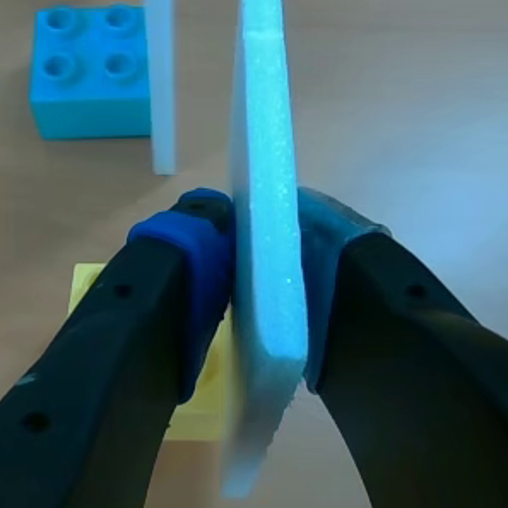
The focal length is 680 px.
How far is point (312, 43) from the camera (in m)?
0.214
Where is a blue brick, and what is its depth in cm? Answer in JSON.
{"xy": [91, 86], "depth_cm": 17.7}
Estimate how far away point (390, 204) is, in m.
0.188
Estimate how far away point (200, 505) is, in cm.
14.8
